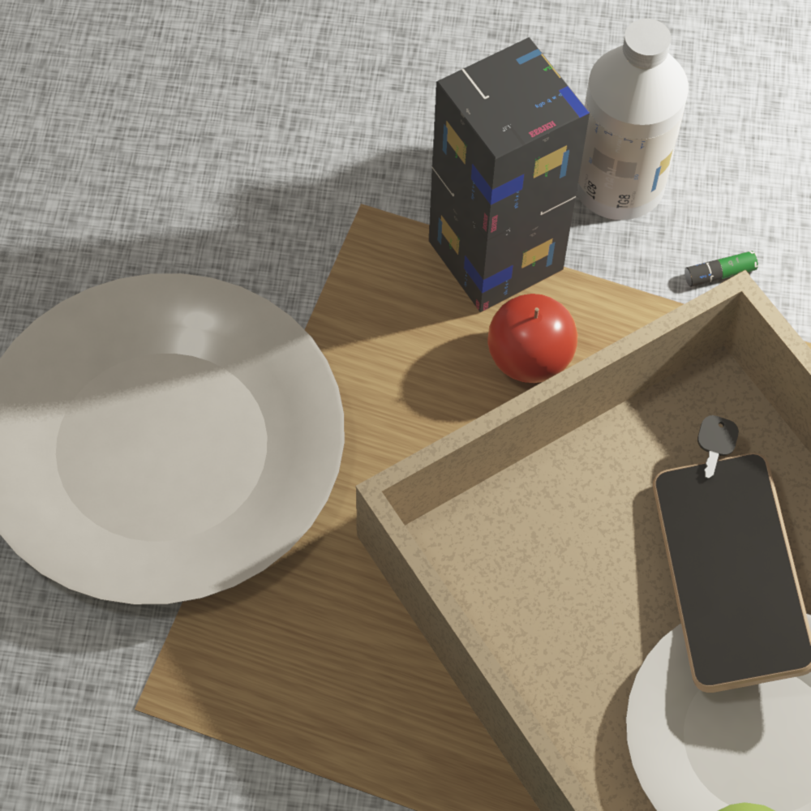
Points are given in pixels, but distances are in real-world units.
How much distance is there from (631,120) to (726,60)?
20.6 centimetres

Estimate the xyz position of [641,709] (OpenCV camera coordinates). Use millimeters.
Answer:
(145, 186, 1155)

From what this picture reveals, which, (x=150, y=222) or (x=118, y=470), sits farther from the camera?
(x=150, y=222)

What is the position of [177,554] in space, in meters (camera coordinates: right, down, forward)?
(-0.147, 0.096, 1.210)

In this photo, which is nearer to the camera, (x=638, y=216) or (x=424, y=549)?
(x=424, y=549)

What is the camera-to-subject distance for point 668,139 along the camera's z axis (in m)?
1.275

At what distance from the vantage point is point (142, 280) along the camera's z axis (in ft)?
4.225

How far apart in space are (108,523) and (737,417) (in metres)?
0.425

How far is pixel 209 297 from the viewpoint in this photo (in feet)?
4.222

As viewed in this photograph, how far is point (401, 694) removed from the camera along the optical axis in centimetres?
117.6

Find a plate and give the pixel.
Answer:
(164, 438)

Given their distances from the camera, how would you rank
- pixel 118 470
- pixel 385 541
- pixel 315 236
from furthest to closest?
pixel 315 236, pixel 118 470, pixel 385 541

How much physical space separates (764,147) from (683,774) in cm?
48.5

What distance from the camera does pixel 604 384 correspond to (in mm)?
1227

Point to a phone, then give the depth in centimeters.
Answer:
(733, 574), 118.3 centimeters

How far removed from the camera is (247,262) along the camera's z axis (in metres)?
1.325

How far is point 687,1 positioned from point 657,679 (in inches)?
21.92

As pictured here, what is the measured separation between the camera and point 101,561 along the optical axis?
120.1cm

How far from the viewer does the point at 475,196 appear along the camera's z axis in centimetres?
120.6
